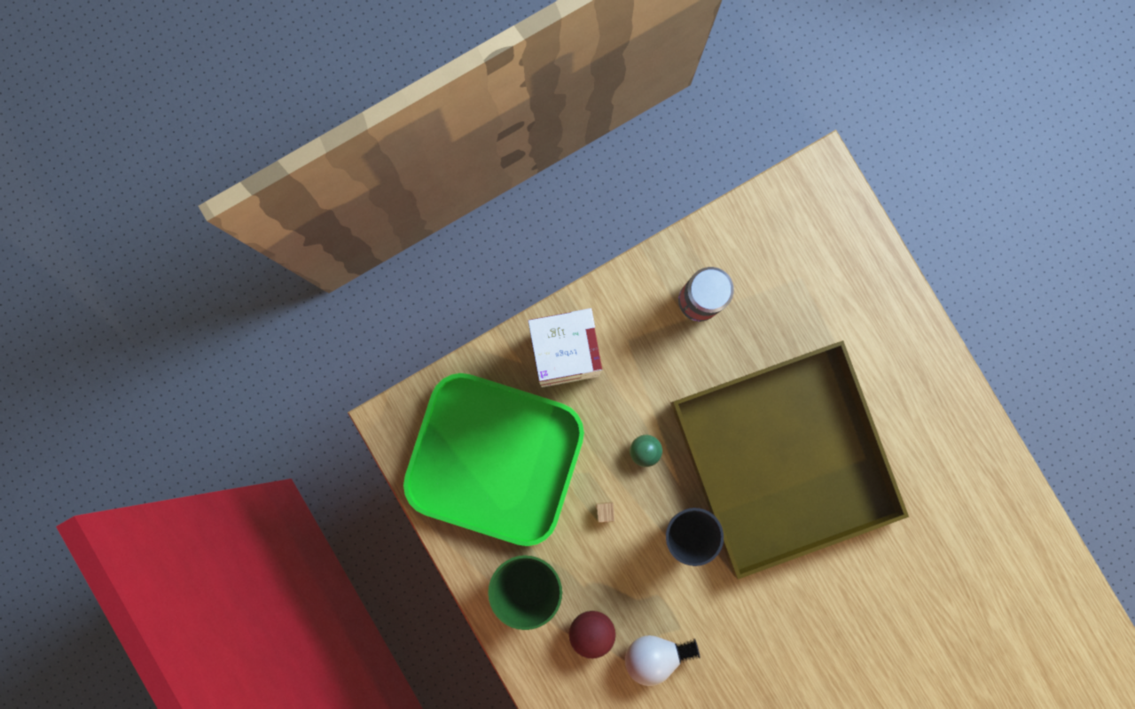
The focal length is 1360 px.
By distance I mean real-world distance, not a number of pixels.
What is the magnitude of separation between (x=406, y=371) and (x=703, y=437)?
0.802m

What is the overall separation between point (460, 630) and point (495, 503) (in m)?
0.711

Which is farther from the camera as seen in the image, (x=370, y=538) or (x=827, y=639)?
(x=370, y=538)

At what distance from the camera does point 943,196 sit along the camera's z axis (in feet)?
7.757

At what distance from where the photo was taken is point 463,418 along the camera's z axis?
168.0 cm

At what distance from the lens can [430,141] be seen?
69.10 inches

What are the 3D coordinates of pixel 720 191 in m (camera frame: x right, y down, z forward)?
(0.265, -0.282, 2.363)

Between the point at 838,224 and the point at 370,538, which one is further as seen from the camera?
the point at 370,538

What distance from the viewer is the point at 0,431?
7.660ft

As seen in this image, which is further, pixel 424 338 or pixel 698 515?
pixel 424 338

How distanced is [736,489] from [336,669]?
0.641m

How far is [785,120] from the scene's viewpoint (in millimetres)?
2371

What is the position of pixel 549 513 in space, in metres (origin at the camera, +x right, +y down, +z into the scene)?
(-0.022, 0.196, 1.674)

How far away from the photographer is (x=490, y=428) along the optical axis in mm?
1680

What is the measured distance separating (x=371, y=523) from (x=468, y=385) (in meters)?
0.724

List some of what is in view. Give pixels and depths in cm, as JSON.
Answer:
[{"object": "box", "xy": [565, 347], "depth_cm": 149.7}, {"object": "cup", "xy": [525, 592], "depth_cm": 166.8}]

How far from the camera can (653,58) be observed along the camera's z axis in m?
2.019

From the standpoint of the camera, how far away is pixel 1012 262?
2.358 meters
